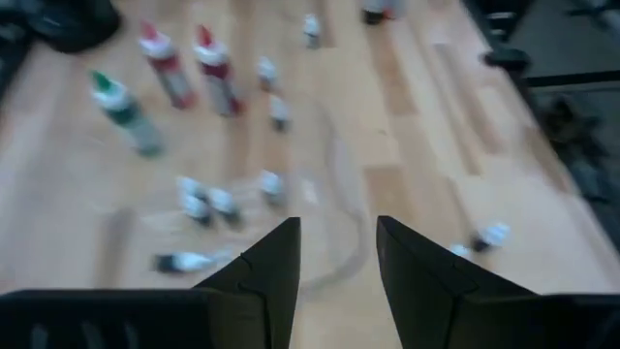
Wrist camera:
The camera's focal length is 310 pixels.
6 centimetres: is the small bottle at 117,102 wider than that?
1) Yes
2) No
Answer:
2) No
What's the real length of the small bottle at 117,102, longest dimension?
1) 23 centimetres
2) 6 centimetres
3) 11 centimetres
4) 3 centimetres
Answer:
3) 11 centimetres
